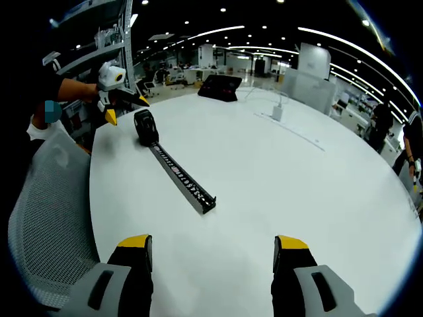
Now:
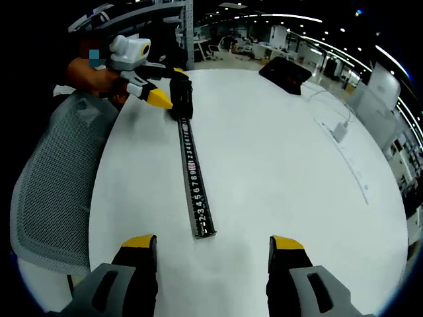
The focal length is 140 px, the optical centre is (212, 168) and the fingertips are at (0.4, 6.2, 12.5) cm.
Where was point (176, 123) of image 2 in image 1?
[147, 148]
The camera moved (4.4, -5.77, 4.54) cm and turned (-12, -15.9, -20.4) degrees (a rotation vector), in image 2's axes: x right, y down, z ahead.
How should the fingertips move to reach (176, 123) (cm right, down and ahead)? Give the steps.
In image 1: (147, 148)
Lens distortion: too large to triangulate
Depth: about 28.2 cm
Right of the camera: about -7.8 cm
Down from the camera: about -9.6 cm
Offset = (right, down, depth) - fingertips = (-7.8, -9.6, 28.2) - (0.4, 6.2, 12.5) = (-8.2, -15.8, 15.7) cm
If I closed now, would that point be between the fingertips? no
